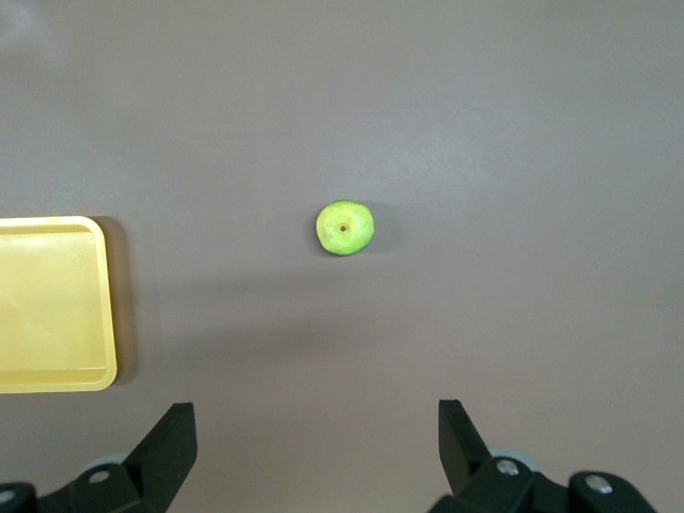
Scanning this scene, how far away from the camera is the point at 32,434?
660mm

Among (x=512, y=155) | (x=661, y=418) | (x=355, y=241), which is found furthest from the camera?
(x=661, y=418)

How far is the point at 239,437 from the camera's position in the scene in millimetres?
652

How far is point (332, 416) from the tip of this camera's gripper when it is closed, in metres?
0.52

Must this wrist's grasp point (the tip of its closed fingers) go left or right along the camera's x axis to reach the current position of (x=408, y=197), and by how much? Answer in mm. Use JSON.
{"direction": "right", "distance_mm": 104}

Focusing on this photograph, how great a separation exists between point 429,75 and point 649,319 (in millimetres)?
486

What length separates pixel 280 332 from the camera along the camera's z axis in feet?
2.07

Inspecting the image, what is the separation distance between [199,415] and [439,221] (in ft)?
1.57

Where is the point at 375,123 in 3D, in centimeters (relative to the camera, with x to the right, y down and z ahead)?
(4.5, -19.3, 59.2)

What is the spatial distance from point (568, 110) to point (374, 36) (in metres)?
0.29

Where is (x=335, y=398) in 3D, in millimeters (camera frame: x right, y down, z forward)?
(-15, 217, 640)

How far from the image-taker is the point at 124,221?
0.62 m

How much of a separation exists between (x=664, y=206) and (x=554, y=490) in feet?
2.14

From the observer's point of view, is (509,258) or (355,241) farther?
(509,258)

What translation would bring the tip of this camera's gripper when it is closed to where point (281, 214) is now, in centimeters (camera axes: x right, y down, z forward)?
(-8.2, -12.5, 44.7)

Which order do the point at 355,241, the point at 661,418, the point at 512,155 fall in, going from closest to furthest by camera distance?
the point at 355,241 < the point at 512,155 < the point at 661,418

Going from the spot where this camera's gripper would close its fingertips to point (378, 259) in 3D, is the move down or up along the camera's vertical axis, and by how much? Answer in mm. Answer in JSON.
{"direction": "up", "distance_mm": 58}

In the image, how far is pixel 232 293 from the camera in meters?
0.63

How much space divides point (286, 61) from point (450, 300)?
16.55 inches

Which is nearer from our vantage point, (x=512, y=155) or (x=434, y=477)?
(x=512, y=155)

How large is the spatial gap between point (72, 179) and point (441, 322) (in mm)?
594

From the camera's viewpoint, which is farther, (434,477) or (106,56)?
(434,477)

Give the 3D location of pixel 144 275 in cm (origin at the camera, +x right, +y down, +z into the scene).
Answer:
(-30.4, 2.6, 62.6)

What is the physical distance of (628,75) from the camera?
0.57 m

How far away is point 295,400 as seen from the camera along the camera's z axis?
0.64m

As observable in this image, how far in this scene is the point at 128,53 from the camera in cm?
59.0

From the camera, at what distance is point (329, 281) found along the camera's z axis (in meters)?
0.62
